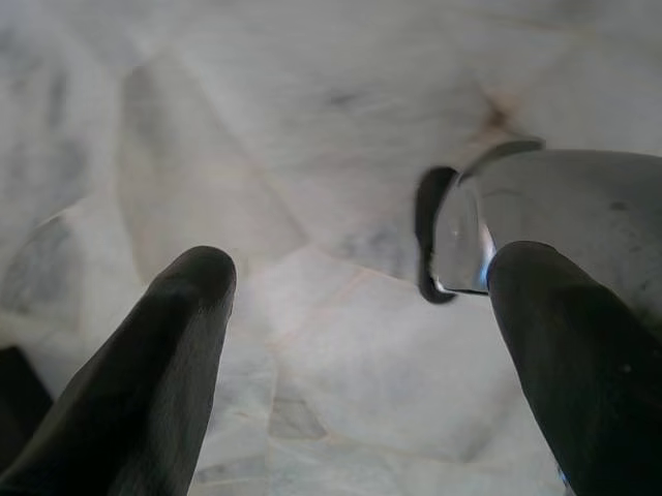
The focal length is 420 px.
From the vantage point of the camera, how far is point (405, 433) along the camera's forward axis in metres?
0.665

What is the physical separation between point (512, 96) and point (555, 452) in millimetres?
561

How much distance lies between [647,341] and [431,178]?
53.0 cm

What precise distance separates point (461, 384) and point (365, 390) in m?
0.147

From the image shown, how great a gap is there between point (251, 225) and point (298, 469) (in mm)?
411

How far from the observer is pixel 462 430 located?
25.96 inches

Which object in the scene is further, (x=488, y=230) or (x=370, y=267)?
(x=370, y=267)

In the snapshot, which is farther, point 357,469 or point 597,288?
point 357,469

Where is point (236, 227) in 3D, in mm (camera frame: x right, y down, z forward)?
(-140, -34, 601)

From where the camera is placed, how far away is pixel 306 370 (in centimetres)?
64.6

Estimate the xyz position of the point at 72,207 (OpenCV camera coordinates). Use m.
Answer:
(-0.383, -0.065, 0.606)

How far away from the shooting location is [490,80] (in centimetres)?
54.0

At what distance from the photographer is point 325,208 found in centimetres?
58.7

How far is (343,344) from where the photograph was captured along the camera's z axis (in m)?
0.634

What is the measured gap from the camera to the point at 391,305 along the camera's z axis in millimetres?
611

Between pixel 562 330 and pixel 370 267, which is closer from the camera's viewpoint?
pixel 562 330

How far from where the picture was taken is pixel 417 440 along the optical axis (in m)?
0.668

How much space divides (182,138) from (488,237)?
487 mm

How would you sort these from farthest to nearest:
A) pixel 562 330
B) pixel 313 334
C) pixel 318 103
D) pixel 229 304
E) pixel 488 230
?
pixel 313 334, pixel 318 103, pixel 488 230, pixel 229 304, pixel 562 330

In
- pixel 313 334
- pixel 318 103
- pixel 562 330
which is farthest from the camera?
pixel 313 334

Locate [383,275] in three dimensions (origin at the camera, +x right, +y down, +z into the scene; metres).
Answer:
(0.071, 0.035, 0.602)

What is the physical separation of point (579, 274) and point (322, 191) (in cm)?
51.3

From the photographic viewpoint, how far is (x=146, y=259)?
61.8 centimetres
